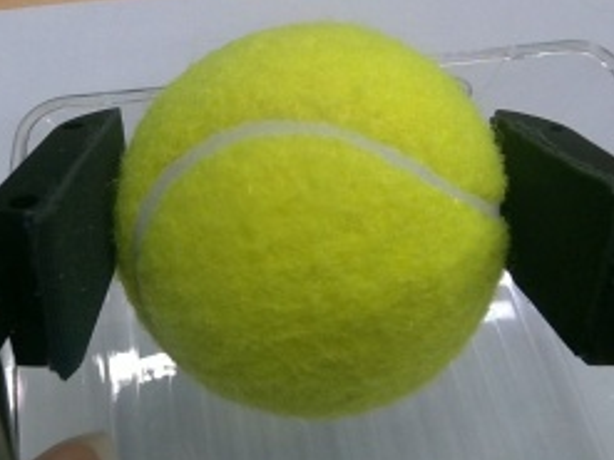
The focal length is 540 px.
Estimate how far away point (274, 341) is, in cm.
8.4
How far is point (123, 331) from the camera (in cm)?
17.6
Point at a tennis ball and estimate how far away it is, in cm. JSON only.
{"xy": [311, 237], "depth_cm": 8.0}
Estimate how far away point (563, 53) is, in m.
0.148
